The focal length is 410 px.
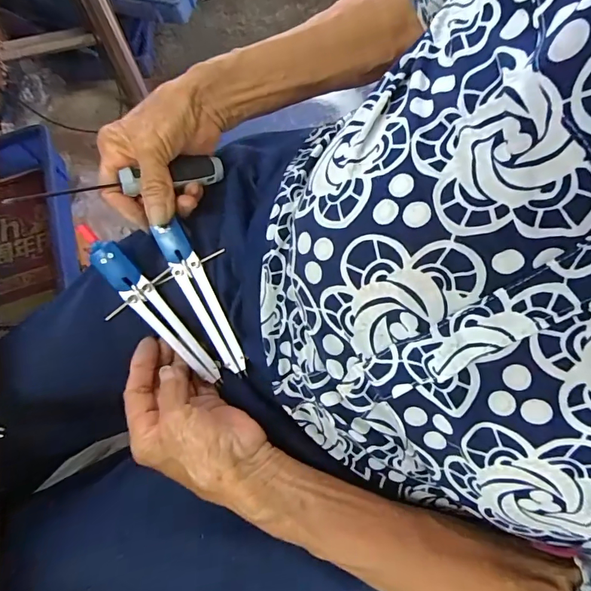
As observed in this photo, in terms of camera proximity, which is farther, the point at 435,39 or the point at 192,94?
the point at 192,94

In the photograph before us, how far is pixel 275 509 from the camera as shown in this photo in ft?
0.753

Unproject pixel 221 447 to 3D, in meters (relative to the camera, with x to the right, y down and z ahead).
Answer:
(-0.043, 0.088, 0.242)

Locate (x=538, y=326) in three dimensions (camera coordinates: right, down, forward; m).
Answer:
(0.094, 0.012, 0.160)

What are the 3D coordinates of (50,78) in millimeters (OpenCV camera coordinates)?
(-709, -628, 1174)

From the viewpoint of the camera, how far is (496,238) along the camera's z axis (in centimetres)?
15.7

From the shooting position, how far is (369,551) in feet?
0.736

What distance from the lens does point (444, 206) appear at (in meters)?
0.162

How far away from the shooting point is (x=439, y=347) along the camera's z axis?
0.177 m

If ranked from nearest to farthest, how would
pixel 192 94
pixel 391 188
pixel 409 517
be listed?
pixel 391 188 < pixel 409 517 < pixel 192 94

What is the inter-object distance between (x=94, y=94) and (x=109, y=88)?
0.048 metres

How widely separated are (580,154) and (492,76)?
4.9 cm

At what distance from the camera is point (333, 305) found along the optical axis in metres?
0.200

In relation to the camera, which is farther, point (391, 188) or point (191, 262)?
point (191, 262)

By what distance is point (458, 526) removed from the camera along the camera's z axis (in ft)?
0.794

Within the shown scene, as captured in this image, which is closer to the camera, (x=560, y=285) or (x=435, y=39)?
(x=560, y=285)

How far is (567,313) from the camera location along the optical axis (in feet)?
0.490

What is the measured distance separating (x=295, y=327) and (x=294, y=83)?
0.618 ft

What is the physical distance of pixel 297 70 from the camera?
30.1 cm

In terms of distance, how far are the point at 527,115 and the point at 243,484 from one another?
0.724 feet

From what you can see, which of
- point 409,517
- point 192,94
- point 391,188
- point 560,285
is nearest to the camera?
point 560,285

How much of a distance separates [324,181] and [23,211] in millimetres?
687

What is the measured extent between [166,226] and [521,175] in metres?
0.233
